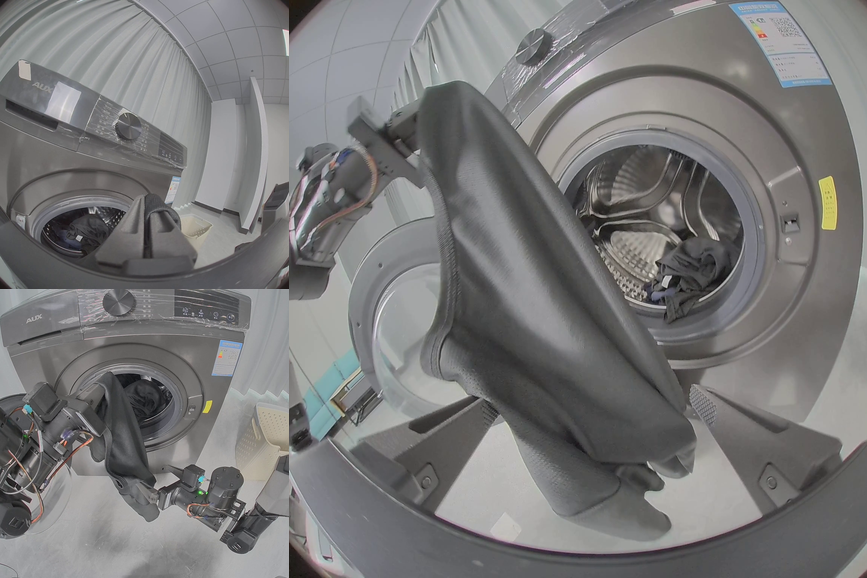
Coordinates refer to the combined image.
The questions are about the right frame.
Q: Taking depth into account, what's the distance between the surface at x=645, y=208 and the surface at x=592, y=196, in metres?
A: 0.179m.
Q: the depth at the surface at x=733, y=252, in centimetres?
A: 27.4cm.
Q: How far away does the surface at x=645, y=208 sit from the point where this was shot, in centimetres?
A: 49.0cm.
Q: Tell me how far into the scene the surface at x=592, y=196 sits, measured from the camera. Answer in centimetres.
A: 57.9cm.
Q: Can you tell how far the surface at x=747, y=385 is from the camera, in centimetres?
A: 25.2cm.
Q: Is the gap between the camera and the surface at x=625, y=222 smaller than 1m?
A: Yep.
